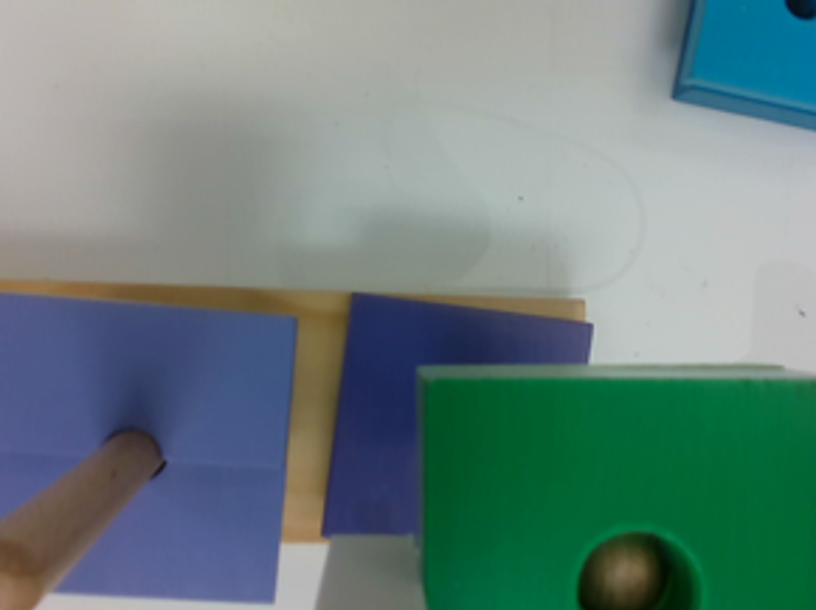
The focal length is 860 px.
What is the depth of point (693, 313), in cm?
32.0
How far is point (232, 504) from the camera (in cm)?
22.8
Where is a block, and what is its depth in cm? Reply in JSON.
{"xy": [398, 335], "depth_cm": 27.7}
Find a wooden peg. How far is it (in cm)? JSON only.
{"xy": [4, 572], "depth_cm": 12.2}
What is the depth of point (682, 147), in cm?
31.7
